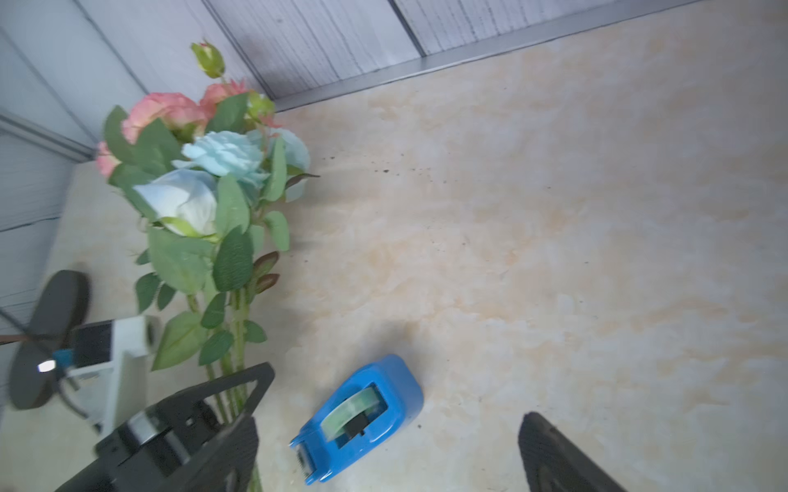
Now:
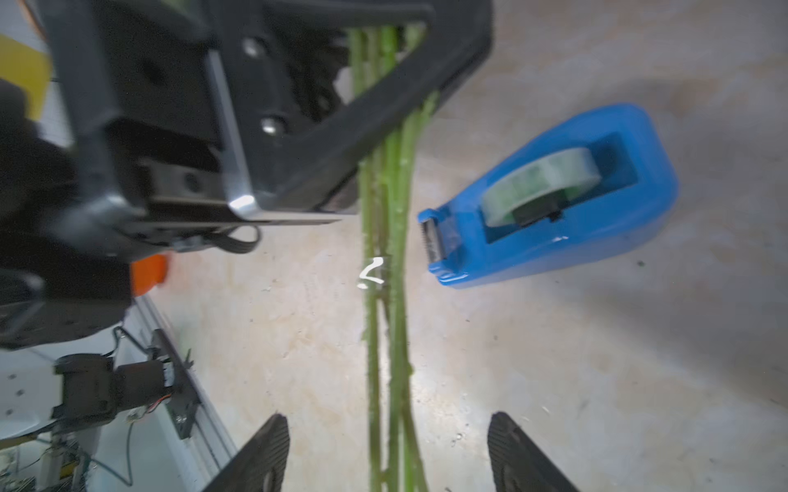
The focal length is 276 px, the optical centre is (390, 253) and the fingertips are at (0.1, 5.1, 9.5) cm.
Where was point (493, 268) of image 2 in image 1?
[345, 465]
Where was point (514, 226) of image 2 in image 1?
[348, 436]
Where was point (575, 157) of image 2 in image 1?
[361, 396]
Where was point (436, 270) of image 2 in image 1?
[309, 481]
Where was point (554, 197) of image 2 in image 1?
[361, 415]
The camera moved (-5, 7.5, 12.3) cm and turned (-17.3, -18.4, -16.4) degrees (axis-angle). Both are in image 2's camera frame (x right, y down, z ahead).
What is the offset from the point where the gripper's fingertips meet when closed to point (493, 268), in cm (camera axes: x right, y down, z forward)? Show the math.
In image 1: (345, 465)
Lens distortion: small
Corrected for the turn = (345, 465) rotated by (17.3, 18.4, 16.4) degrees = (396, 346)
Parallax in x = 396 - 493 = -97 px
Pixels from centre = 396 - 390 = 6 px
Depth = (focal length · move right - pixels from centre · move ahead) / parallax = (276 · (-5) - 6 · 12.3) / (-97) = (-1380 - 73.8) / (-97) = -1453.8 / (-97) = 15.0 cm
Right of the camera = (x - centre x) · depth / focal length = (493 - 390) · 15.0 / 276 = 5.6 cm
Down from the camera = (y - centre y) · depth / focal length = (268 - 253) · 15.0 / 276 = 0.8 cm
Offset = (right, down, depth) - fingertips = (5.6, 0.8, 15.0) - (0.1, 5.1, 9.5) = (5.5, -4.3, 5.5) cm
Between the fingers? no
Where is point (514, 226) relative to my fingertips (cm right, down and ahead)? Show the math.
In image 1: (348, 436)
Lens distortion: small
Corrected for the turn = (348, 436) rotated by (17.3, 18.4, 16.4) degrees = (404, 328)
Parallax in x = 404 - 514 = -110 px
Pixels from centre = 404 - 390 = 14 px
Depth = (focal length · move right - pixels from centre · move ahead) / parallax = (276 · (-5) - 14 · 12.3) / (-110) = (-1380 - 172.2) / (-110) = -1552.2 / (-110) = 14.1 cm
Right of the camera = (x - centre x) · depth / focal length = (514 - 390) · 14.1 / 276 = 6.3 cm
Down from the camera = (y - centre y) · depth / focal length = (226 - 253) · 14.1 / 276 = -1.4 cm
Offset = (right, down, depth) - fingertips = (6.3, -1.4, 14.1) - (0.1, 5.1, 9.5) = (6.2, -6.5, 4.6) cm
Between the fingers? no
